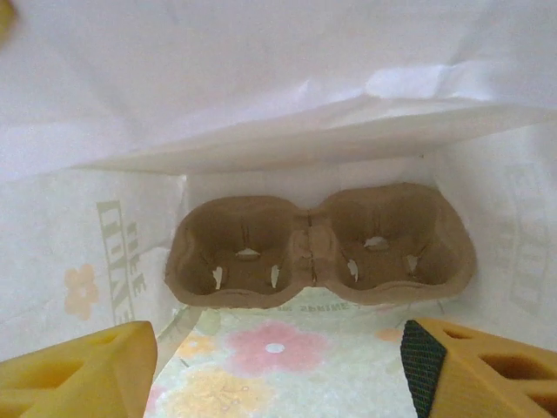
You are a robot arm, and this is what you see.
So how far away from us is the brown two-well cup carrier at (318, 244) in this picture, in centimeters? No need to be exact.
25 cm
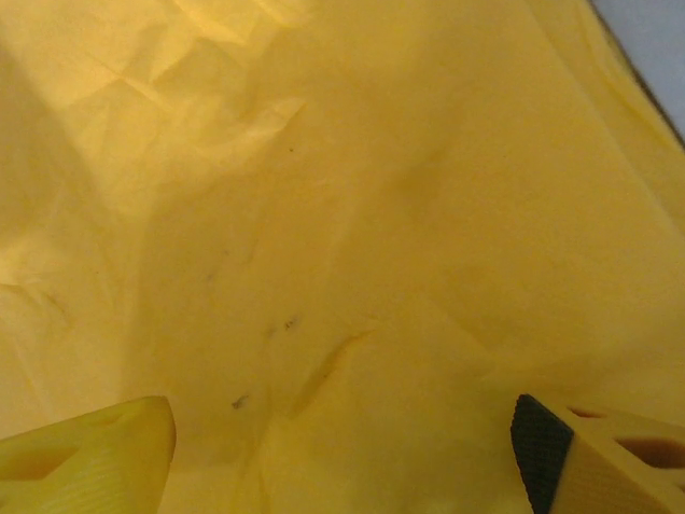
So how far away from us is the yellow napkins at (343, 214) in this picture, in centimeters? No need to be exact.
10 cm
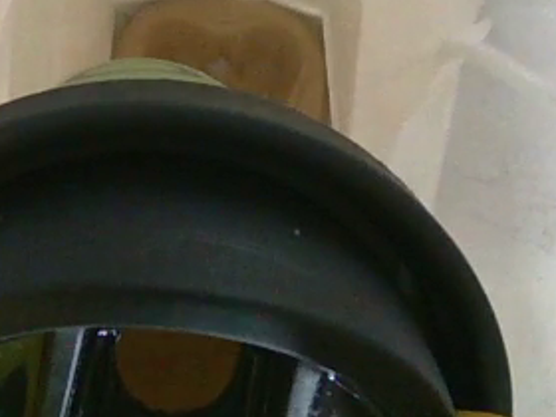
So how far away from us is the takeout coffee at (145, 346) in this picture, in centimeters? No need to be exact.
8 cm
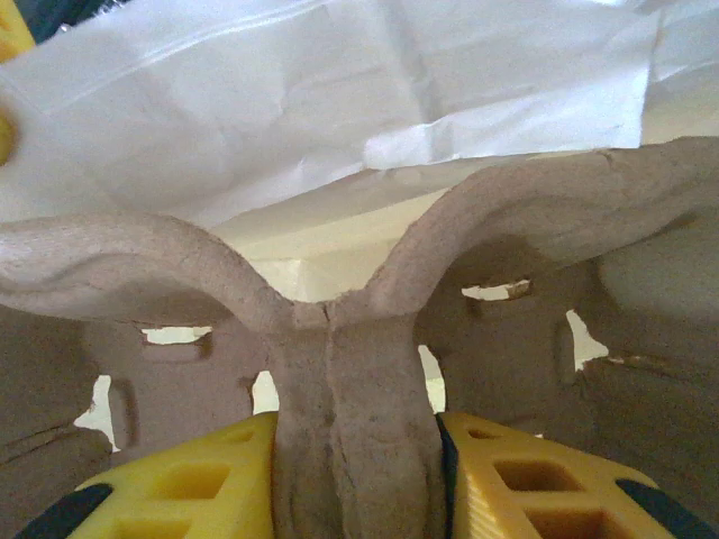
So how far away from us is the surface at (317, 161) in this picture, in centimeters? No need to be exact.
22 cm
